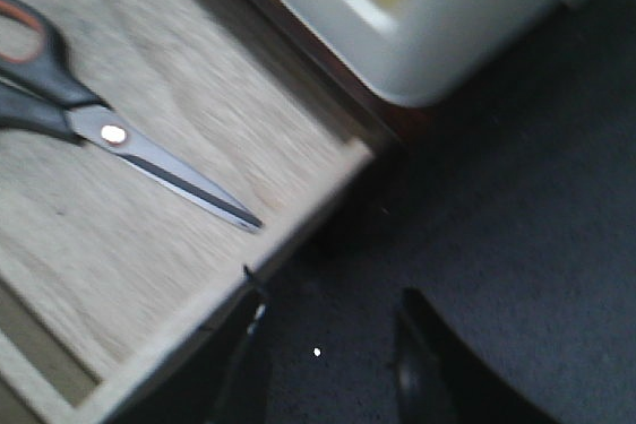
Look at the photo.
**If you stood in front of the camera, facing it, which way, left or right, would you turn your head to look straight at the drawer at x=101, y=268?**
right

**If I flick the scissors at x=48, y=103 sideways toward whichever left-or-right border of the image is closest, does it go right or left?**
left

**If this image were spun half a turn, would the gripper appear right of the scissors at x=48, y=103?**
no

